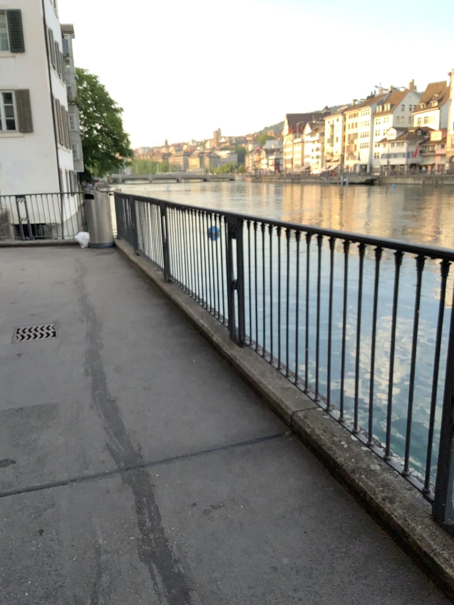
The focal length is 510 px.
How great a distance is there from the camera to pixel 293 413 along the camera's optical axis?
2.79 m

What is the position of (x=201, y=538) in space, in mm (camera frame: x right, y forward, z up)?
(-108, 2035, -952)

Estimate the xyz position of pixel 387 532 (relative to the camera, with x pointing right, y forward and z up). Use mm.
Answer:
(639, 2035, -924)

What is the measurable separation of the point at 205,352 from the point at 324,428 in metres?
1.73

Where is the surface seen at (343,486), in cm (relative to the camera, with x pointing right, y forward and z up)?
(52, 232, -85)

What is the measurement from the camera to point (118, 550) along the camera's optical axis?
1.98 metres

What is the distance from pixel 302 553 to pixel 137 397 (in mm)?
1679

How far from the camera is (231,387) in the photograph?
346cm

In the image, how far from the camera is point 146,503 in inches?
89.1

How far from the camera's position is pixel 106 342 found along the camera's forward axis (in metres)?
4.49

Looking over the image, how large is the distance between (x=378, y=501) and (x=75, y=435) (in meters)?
1.68

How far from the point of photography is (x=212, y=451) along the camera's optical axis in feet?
8.71

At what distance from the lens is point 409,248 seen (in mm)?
1866

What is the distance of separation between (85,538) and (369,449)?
1.29 meters

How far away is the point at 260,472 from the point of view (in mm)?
2459

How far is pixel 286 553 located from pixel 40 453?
1431 mm

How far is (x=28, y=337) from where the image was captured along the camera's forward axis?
4.72 meters
